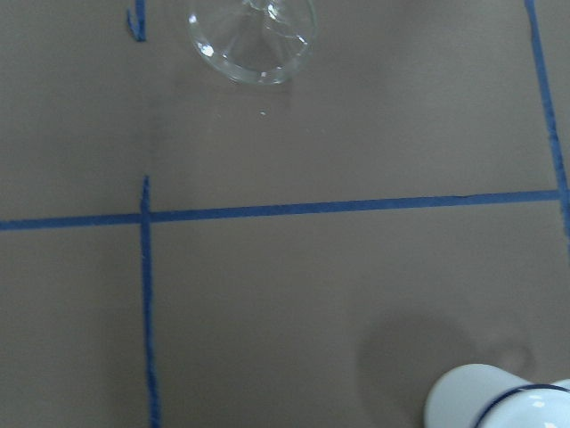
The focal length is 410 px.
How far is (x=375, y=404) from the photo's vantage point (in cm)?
36.4

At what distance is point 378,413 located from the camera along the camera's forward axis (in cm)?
36.3

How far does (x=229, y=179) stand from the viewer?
390 mm

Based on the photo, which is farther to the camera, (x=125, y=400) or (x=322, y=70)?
(x=322, y=70)

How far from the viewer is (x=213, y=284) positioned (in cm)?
37.8

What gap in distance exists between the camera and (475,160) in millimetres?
391

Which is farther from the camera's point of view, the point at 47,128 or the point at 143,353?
the point at 47,128

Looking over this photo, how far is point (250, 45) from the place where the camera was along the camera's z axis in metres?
0.408

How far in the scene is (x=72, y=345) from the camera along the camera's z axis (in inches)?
14.61

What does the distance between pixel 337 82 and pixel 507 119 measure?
6.55 inches

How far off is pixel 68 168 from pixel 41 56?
0.389ft

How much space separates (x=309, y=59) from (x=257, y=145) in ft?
0.329

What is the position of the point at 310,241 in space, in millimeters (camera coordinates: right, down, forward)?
(23, 23, 382)

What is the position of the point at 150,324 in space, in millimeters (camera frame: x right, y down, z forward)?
(-122, 97, 373)

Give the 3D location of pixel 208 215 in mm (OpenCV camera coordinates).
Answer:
(-71, -1, 386)

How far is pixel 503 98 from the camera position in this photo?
399 mm

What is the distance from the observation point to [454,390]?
33.3 cm

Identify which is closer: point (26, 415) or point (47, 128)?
point (26, 415)

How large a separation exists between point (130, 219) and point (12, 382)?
177 millimetres

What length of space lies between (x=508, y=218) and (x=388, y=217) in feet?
0.363

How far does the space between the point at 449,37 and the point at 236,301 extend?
32.7 centimetres
